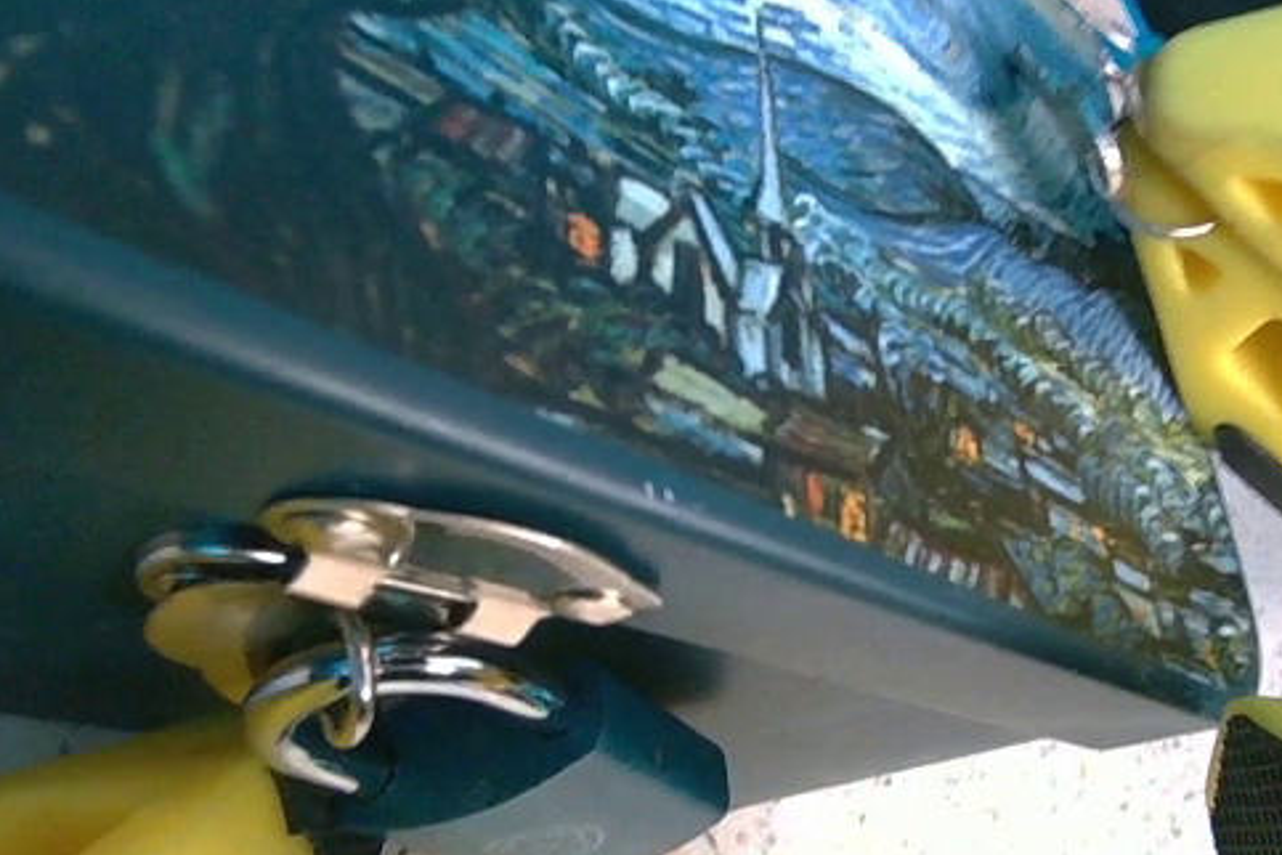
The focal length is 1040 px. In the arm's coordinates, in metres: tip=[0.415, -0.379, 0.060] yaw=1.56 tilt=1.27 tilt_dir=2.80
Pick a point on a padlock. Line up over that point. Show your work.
Padlock: at (526, 755)
Spot straight below the gripper: (794, 750)
Error right in the image ~ -0.026 m
Error up in the image ~ -0.005 m
Image right, in the arm's axes = (cos(yaw), sin(yaw)) = (cos(1.56), sin(1.56)) = (0.011, 1.000)
Image up, in the arm's axes = (-sin(yaw), cos(yaw)) = (-1.000, 0.011)
Move = error right * image right + error up * image up = -0.026 * (0.011, 1.000) + (-0.005) * (-1.000, 0.011) = (0.005, -0.026) m
Goal = tip + move = (0.415, -0.379) + (0.005, -0.026) = (0.420, -0.405) m
Distance to move = sqrt(0.005**2 + (-0.026)**2) = 0.026 m
Lined up to begin with (within 0.02 m)? 0.026 >= 0.02, so no
